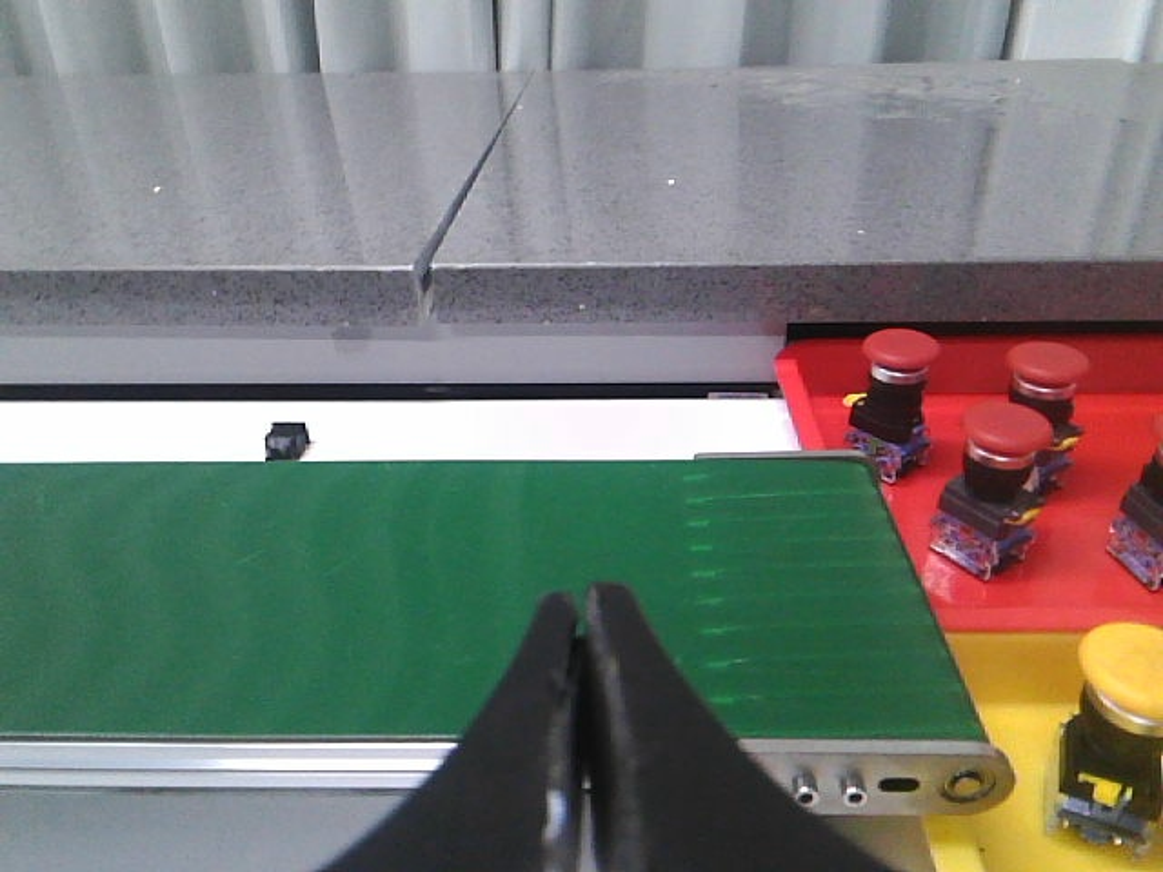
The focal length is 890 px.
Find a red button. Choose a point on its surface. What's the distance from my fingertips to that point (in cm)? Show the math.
Where the fingertips would meet: pixel (598, 661), depth ≈ 11.7 cm
Red button: pixel (902, 349), depth ≈ 45.3 cm
Ahead = object depth - fingertip depth = 45.3 - 11.7 = 33.6 cm
Right of the fingertips ≈ 16.2 cm
Down from the fingertips ≈ -6.5 cm
Distance = √(ahead² + right² + down²) = √(33.6² + 16.2² + (-6.5)²) = 37.9 cm
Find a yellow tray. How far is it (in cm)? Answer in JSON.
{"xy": [1023, 680], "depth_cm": 35.3}
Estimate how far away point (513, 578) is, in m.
0.33
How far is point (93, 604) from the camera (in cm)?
32.5
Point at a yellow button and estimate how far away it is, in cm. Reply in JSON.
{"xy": [1120, 654], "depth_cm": 27.9}
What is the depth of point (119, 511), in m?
0.37
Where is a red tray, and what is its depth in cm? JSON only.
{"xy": [1067, 585], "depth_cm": 41.0}
